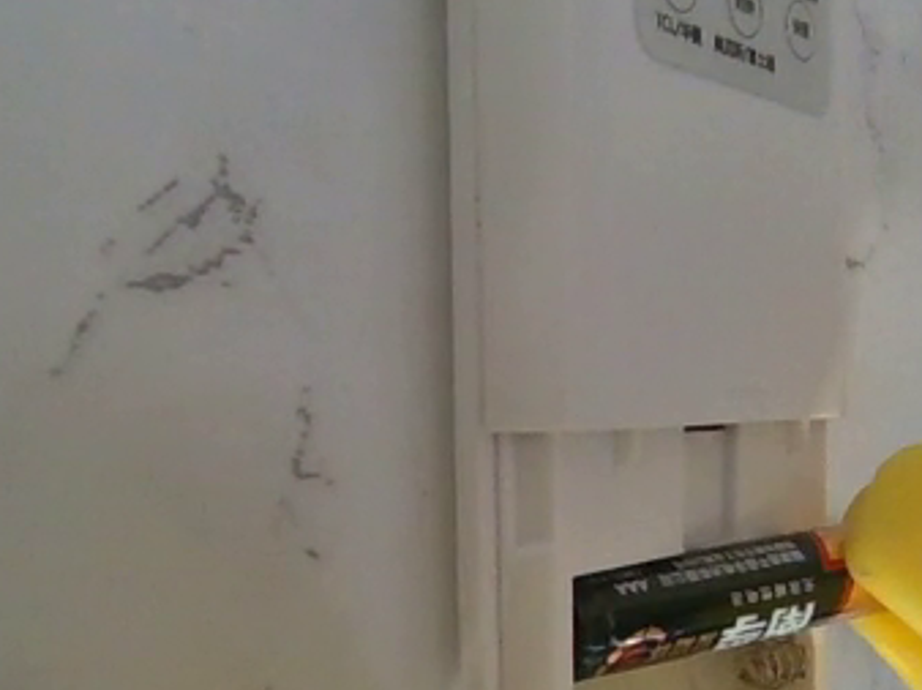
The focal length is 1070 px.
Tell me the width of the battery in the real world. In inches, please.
0.4

